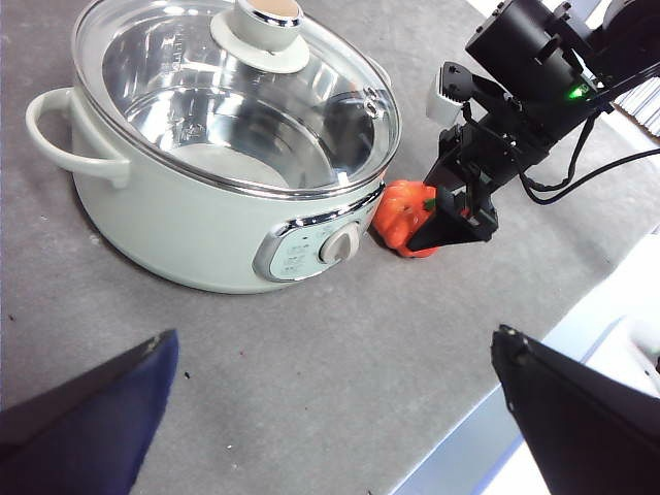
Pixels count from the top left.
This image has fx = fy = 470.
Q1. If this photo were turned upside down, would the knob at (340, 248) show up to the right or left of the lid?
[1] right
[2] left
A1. 2

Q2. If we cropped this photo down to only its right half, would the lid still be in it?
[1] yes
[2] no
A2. 2

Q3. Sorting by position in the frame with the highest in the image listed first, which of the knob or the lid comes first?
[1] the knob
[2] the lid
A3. 2

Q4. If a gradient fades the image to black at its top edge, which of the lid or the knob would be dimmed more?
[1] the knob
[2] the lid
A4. 2

